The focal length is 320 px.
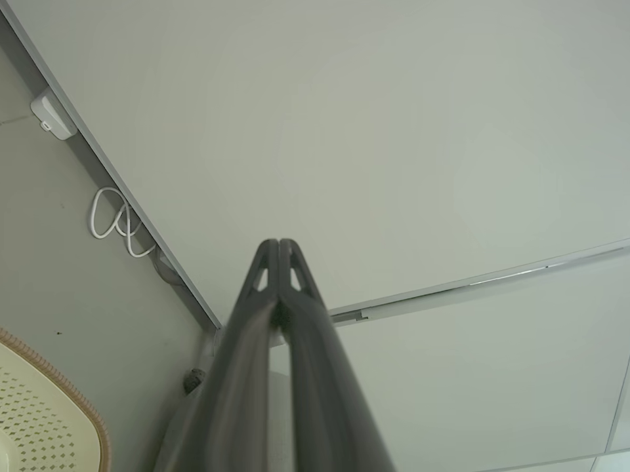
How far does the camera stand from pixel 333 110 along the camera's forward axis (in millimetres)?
635

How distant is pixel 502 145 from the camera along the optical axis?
68.5 cm

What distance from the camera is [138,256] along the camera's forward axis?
31.23 inches

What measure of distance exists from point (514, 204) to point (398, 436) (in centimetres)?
103.1

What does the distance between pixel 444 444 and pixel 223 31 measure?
159.9 cm

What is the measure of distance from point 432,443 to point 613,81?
134.0cm

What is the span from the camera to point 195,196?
724 mm

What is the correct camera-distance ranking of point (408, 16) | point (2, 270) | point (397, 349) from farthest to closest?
point (397, 349)
point (408, 16)
point (2, 270)

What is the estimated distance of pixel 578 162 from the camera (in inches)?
27.90

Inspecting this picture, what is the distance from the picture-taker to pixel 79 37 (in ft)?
1.757

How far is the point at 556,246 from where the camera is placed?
0.831 metres

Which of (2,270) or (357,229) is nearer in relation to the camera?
(2,270)

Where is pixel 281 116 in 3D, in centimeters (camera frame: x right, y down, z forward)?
(-6.6, -24.2, 63.7)

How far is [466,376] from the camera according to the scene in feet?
3.603

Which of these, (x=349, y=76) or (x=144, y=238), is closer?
(x=349, y=76)

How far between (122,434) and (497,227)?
0.938 meters

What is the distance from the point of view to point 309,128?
0.652m

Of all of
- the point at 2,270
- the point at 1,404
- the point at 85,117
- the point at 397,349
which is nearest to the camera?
the point at 1,404

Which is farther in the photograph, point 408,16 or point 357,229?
point 357,229

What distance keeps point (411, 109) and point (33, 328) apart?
79.0 centimetres

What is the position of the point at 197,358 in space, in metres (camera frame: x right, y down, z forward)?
(-0.346, 0.363, 0.927)

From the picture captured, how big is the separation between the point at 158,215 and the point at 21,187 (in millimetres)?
273

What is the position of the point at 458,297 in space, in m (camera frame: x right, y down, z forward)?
(0.393, 0.168, 0.920)
